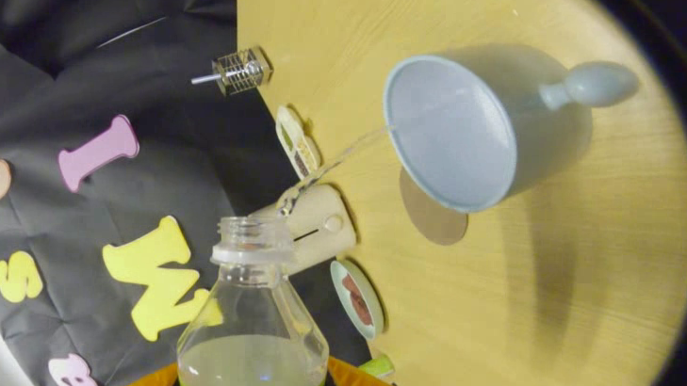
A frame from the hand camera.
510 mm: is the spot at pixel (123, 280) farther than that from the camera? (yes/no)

Yes

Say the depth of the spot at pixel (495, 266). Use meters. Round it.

0.25 m

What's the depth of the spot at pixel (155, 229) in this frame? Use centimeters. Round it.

69 cm

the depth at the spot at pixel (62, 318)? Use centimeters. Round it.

58 cm

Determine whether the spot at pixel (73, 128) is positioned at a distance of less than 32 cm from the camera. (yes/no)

No

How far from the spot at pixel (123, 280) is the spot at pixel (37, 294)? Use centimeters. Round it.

40 cm

